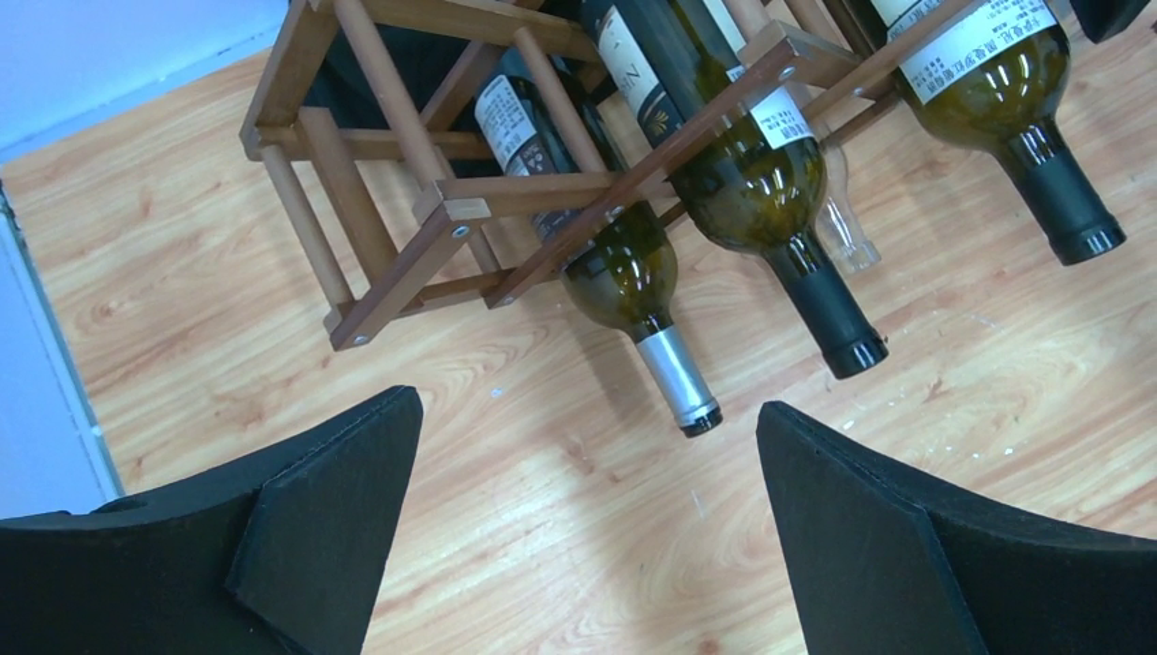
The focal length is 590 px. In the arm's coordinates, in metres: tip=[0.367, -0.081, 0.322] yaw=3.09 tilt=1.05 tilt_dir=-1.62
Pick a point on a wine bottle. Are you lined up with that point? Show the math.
Wine bottle: pixel (620, 276)
Going straight down, the gripper lands at: (594, 429)
Gap right in the image ≈ 0.015 m
Gap up in the image ≈ 0.091 m
Image right, in the arm's axes = (cos(yaw), sin(yaw)) = (cos(3.09), sin(3.09)) = (-0.999, 0.052)
Image up, in the arm's axes = (-sin(yaw), cos(yaw)) = (-0.052, -0.999)
Move = gap right × image right + gap up × image up = 0.015 × (-0.999, 0.052) + 0.091 × (-0.052, -0.999) = (-0.020, -0.090) m
Goal = tip + move = (0.367, -0.081) + (-0.020, -0.090) = (0.347, -0.171) m
Distance to move = √((-0.020)² + (-0.090)²) = 0.092 m
Lined up (within 0.02 m)? 0.092 ≥ 0.02, so no
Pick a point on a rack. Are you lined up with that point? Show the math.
Rack: pixel (291, 133)
Going straight down, the gripper lands at: (594, 429)
Gap right in the image ≈ -0.162 m
Gap up in the image ≈ 0.149 m
Image right, in the arm's axes = (cos(yaw), sin(yaw)) = (cos(3.09), sin(3.09)) = (-0.999, 0.052)
Image up, in the arm's axes = (-sin(yaw), cos(yaw)) = (-0.052, -0.999)
Move = gap right × image right + gap up × image up = -0.162 × (-0.999, 0.052) + 0.149 × (-0.052, -0.999) = (0.154, -0.157) m
Goal = tip + move = (0.367, -0.081) + (0.154, -0.157) = (0.521, -0.238) m
Distance to move = √(0.154² + (-0.157)²) = 0.220 m
Lined up (within 0.02 m)? 0.220 ≥ 0.02, so no
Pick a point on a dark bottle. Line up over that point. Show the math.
Dark bottle: pixel (981, 81)
Going straight down, the gripper lands at: (594, 429)
Gap right in the image ≈ 0.198 m
Gap up in the image ≈ 0.176 m
Image right, in the arm's axes = (cos(yaw), sin(yaw)) = (cos(3.09), sin(3.09)) = (-0.999, 0.052)
Image up, in the arm's axes = (-sin(yaw), cos(yaw)) = (-0.052, -0.999)
Move = gap right × image right + gap up × image up = 0.198 × (-0.999, 0.052) + 0.176 × (-0.052, -0.999) = (-0.207, -0.166) m
Goal = tip + move = (0.367, -0.081) + (-0.207, -0.166) = (0.160, -0.247) m
Distance to move = √((-0.207)² + (-0.166)²) = 0.265 m
Lined up to begin with (within 0.02 m)? 0.265 ≥ 0.02, so no
